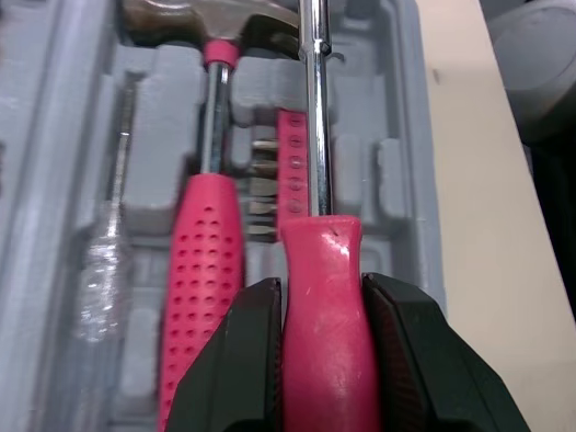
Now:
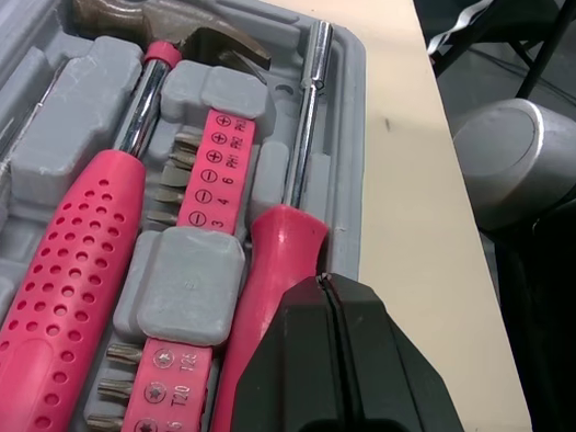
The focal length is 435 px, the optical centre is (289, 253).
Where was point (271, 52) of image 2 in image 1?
hidden
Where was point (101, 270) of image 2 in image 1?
[228, 292]
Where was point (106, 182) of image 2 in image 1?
[210, 209]
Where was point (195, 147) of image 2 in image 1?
[273, 153]
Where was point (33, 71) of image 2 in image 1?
[111, 103]
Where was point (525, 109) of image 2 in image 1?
[572, 7]
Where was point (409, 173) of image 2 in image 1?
[467, 134]
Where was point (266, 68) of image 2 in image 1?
hidden
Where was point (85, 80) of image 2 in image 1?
[159, 100]
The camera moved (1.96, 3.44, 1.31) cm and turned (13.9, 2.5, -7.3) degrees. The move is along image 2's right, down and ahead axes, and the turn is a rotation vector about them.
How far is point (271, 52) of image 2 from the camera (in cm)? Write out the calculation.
Match in image 1: hidden, so can't triangulate
Depth ≈ 17.1 cm
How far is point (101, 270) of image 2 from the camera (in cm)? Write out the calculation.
Match in image 1: (228, 292)
Lens distortion: small
With the camera's turn undone = (228, 292) rotated by (-13.9, -2.5, 7.3) degrees = (193, 393)
Parallax in y = 393 - 270 = 123 px
Pixels from centre = 393 - 253 = 140 px
Depth = (focal length · move down - pixels from centre · move ahead) / parallax = (435 · 3.44 - 140 · 1.31) / 123 = (1496.4 - 183.4) / 123 = 1313 / 123 = 10.7 cm
